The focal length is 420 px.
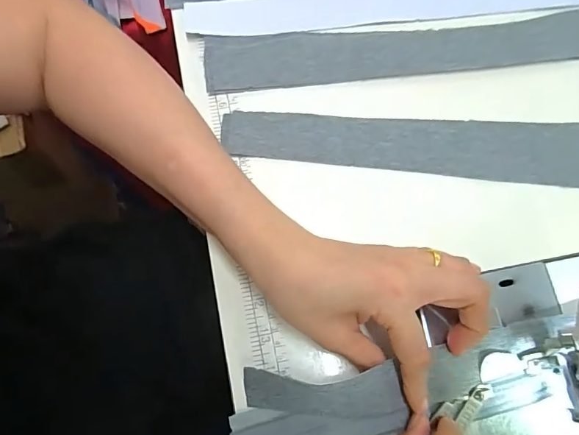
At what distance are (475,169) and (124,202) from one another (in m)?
0.71

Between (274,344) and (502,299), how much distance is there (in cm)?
16.6

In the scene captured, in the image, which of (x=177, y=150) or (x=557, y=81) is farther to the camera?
(x=557, y=81)

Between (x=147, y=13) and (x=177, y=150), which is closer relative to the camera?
(x=177, y=150)

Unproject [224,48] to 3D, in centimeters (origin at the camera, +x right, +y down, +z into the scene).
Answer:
(-5.2, -13.3, 35.6)

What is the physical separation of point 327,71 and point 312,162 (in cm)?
7.6

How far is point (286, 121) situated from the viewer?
1.096 feet

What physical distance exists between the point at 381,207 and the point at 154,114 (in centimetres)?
18.4

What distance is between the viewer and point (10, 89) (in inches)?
10.37

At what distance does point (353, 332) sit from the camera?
0.837ft

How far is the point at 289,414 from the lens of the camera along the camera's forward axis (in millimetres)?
270

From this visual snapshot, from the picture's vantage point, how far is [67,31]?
27.4 centimetres

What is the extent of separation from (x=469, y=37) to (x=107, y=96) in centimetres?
28.4

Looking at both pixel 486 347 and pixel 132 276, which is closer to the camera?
pixel 486 347

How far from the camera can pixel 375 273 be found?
0.24m

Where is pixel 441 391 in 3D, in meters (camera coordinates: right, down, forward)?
(0.097, 0.111, 0.259)

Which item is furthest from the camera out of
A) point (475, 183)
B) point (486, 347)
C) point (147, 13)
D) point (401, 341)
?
point (147, 13)

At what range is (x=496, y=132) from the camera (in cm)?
33.2

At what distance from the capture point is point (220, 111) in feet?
1.13

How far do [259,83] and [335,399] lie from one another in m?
0.24

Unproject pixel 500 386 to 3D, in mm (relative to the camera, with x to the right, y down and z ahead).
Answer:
(140, 112, 269)

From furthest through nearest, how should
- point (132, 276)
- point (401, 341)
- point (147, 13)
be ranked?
point (147, 13) → point (132, 276) → point (401, 341)

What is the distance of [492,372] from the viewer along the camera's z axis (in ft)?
0.88
